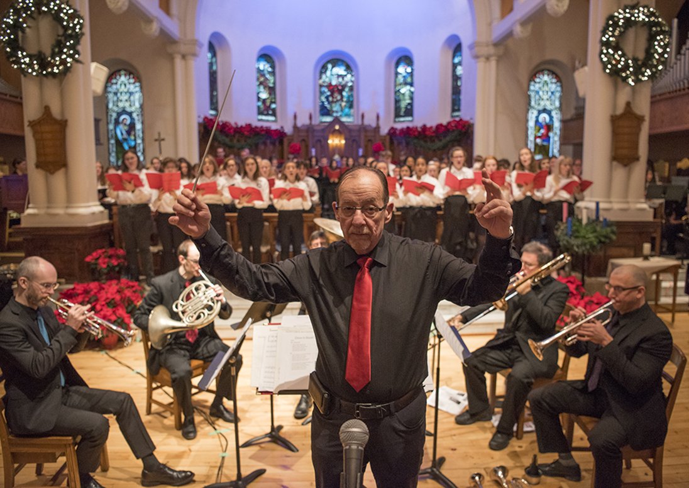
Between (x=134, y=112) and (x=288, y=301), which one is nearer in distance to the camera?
(x=288, y=301)

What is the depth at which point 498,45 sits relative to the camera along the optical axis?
39.6ft

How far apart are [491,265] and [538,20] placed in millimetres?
12858

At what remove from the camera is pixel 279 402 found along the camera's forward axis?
464 cm

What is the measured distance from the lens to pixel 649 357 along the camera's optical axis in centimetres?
295

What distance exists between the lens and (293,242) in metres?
7.25

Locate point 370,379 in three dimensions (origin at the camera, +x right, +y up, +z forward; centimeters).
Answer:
(9, -46, 187)

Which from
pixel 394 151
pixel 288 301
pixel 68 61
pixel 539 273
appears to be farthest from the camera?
pixel 394 151

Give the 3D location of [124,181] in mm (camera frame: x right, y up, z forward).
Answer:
(-2728, 774, 6859)

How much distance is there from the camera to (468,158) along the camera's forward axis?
14062mm

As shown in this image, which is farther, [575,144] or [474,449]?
[575,144]

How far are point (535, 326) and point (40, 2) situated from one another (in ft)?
21.0

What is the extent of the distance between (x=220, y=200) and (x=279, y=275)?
5357 millimetres

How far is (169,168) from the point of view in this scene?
699 cm

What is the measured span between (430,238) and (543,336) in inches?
149

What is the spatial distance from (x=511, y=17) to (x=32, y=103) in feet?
28.3

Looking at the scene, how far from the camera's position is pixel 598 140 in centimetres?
736

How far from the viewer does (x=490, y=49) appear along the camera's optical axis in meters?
12.1

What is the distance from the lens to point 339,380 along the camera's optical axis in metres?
1.91

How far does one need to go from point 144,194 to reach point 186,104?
587 cm

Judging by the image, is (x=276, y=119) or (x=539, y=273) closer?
(x=539, y=273)

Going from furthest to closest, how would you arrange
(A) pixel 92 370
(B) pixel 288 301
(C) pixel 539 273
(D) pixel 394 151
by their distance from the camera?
1. (D) pixel 394 151
2. (A) pixel 92 370
3. (C) pixel 539 273
4. (B) pixel 288 301

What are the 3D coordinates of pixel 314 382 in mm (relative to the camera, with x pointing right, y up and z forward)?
(-113, -510, 2049)
